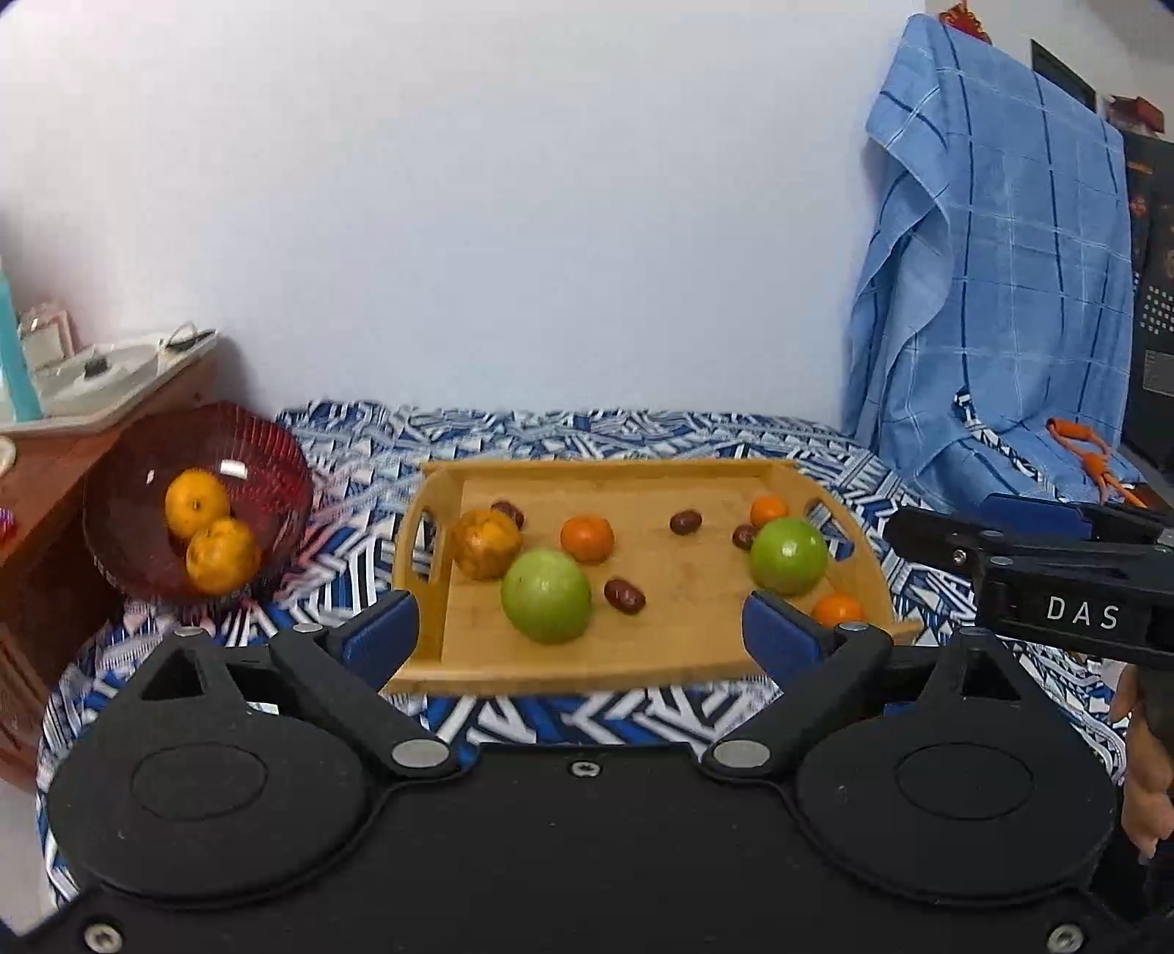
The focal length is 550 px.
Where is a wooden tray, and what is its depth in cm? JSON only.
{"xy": [695, 581], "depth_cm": 40.7}
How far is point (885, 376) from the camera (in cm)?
71.9
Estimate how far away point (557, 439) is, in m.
0.64
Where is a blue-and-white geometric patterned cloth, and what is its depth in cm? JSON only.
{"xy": [365, 452], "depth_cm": 58.7}
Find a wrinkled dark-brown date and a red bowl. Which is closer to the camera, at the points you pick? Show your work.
Wrinkled dark-brown date: pixel (621, 594), depth ≈ 36.9 cm
Red bowl: pixel (258, 461), depth ≈ 44.6 cm
Compare the depths: 36.9 < 44.6
Closer to the camera: wrinkled dark-brown date
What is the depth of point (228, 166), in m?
0.54
